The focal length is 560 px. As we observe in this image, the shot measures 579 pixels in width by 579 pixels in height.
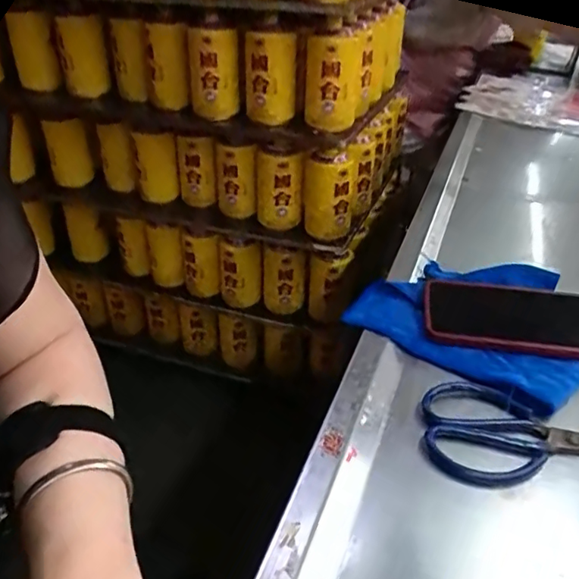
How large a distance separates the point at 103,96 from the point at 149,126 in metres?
0.122

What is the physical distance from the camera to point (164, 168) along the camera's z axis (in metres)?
1.151

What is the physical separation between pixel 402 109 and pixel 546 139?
32.5cm

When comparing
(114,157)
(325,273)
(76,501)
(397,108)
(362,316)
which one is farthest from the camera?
(397,108)

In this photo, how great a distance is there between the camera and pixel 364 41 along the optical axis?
3.195 ft

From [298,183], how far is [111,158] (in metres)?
0.444

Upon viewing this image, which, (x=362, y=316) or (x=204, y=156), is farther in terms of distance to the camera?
(x=204, y=156)

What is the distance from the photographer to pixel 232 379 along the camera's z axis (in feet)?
4.322

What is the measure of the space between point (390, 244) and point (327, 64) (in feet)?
1.407

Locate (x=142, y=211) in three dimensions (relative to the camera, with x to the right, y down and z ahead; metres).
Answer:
(-0.319, -0.171, 1.220)

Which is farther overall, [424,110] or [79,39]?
[424,110]

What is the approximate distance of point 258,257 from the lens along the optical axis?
113.4 centimetres

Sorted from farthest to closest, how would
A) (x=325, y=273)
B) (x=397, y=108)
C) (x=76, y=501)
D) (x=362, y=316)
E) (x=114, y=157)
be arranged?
(x=397, y=108), (x=114, y=157), (x=325, y=273), (x=362, y=316), (x=76, y=501)

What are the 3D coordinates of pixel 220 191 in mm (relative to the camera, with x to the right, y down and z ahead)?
(-136, -195, 1112)

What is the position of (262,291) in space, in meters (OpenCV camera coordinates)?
(-0.056, 0.004, 1.167)

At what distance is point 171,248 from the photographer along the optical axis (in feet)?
4.004

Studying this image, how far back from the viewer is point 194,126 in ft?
3.520

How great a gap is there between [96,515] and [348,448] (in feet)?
0.625

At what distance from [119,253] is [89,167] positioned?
200 mm

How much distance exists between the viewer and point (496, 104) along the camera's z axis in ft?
3.686

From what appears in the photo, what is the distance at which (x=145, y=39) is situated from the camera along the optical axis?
1.028 meters

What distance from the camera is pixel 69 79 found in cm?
115.0
